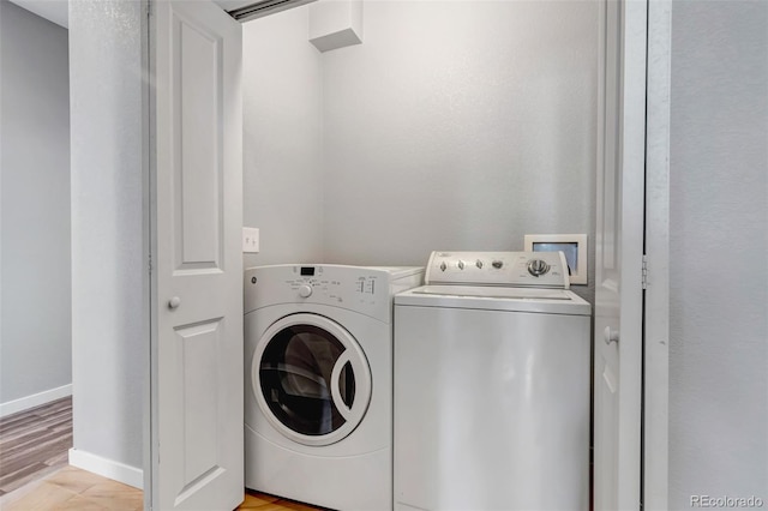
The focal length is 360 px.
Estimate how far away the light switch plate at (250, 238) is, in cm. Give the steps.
Edge pixels: (251, 227), (251, 253)
Physical size ≈ 12.9 cm
Size in pixels = 253 − 227 = 26 px
Distance = focal length × physical size ÷ size in pixels = 360 × 12.9 ÷ 26 = 178.6 cm
